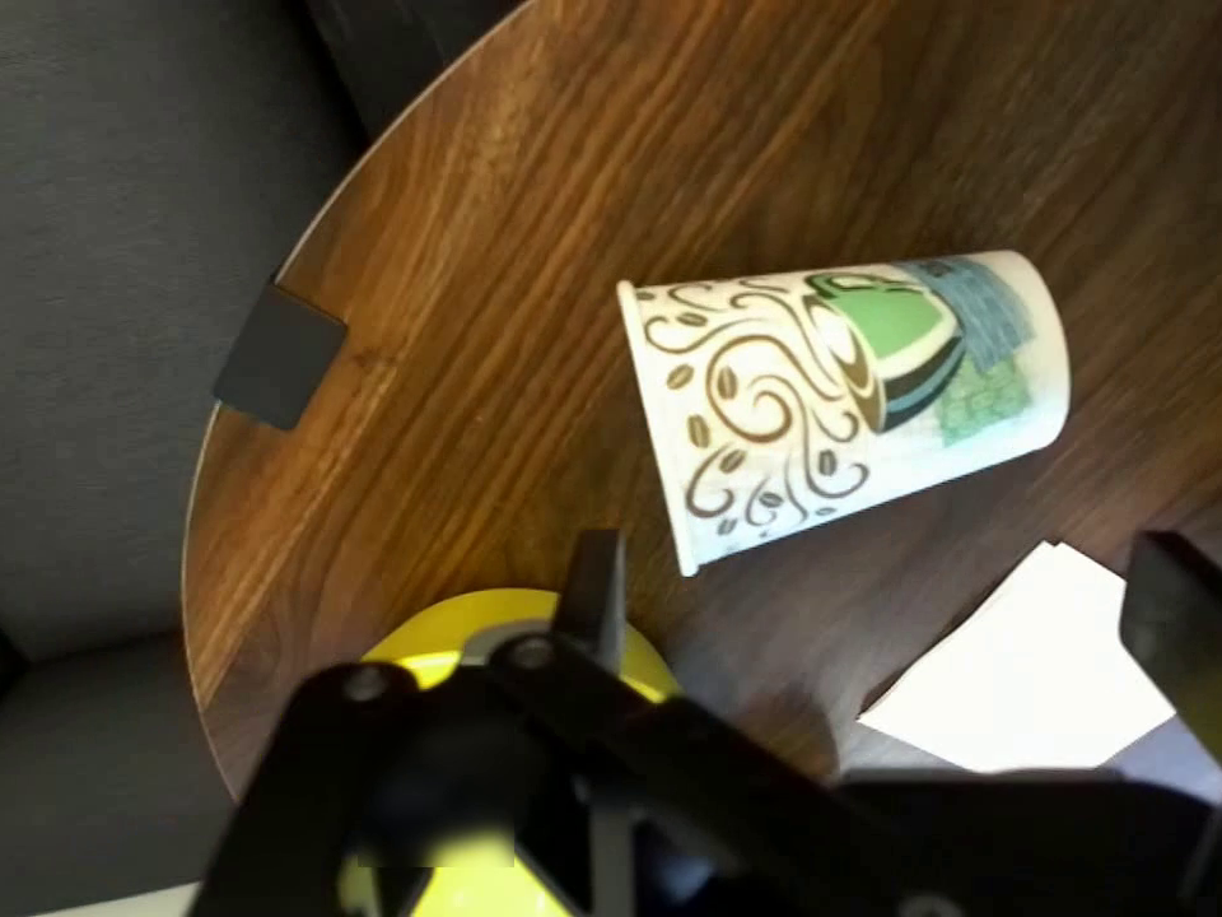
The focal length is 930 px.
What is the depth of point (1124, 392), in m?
0.327
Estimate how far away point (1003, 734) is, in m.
0.432
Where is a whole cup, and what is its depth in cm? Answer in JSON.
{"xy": [853, 395], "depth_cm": 21.6}
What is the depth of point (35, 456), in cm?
108.2
